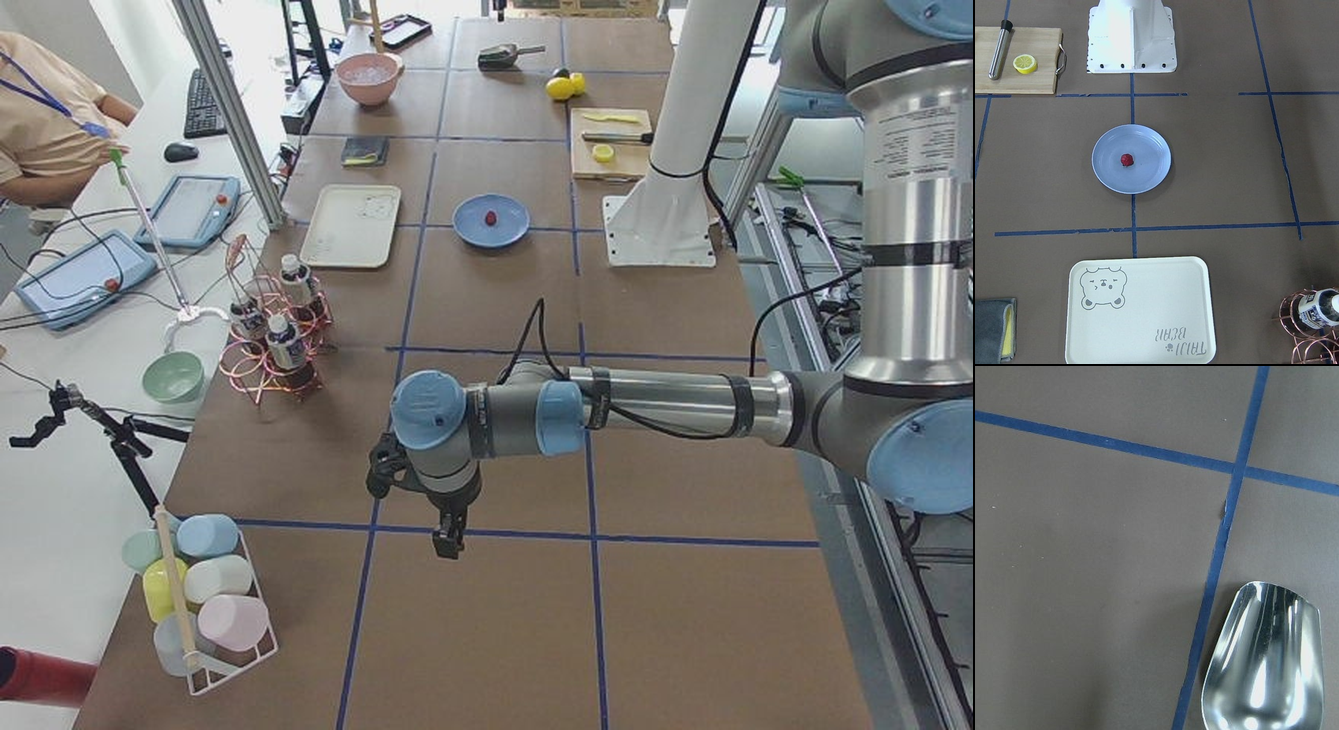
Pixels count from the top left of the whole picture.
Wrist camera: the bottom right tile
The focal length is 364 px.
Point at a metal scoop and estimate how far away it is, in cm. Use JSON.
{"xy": [1264, 674], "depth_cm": 31.6}
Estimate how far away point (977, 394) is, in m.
0.344
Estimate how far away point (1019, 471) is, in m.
0.343
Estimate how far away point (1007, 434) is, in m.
0.343
